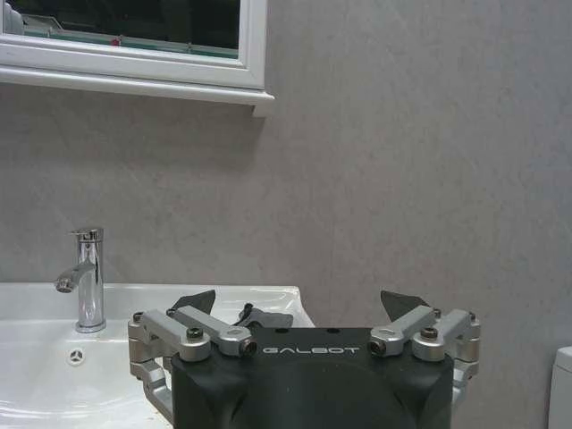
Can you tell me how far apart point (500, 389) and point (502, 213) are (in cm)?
43.9

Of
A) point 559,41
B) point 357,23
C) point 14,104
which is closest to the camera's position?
point 14,104

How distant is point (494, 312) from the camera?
83.7 centimetres

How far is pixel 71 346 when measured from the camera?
58.3 centimetres

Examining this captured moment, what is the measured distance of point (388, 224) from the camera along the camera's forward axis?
2.600ft

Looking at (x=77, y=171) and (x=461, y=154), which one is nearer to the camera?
(x=77, y=171)

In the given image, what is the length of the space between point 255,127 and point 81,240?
1.296ft

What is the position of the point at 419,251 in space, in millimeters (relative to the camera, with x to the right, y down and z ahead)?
(323, 78, 806)

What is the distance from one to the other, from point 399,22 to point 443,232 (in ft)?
1.601

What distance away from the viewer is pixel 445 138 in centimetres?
79.8

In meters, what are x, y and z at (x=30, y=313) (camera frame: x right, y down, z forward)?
(-0.473, 0.181, 0.653)

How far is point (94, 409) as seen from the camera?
55.6 cm

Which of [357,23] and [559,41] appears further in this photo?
[559,41]

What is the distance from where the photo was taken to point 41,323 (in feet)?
2.108

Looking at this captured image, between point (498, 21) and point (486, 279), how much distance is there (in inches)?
23.97

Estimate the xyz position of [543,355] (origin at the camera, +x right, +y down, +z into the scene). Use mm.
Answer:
(657, 343, 857)

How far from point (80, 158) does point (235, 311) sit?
1.414ft

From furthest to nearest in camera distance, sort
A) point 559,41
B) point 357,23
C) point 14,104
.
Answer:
point 559,41
point 357,23
point 14,104

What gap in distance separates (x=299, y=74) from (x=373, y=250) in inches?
16.59

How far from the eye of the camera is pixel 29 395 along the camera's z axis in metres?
0.554

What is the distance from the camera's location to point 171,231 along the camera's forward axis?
0.717 meters

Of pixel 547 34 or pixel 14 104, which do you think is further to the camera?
pixel 547 34

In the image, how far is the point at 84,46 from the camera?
22.55 inches
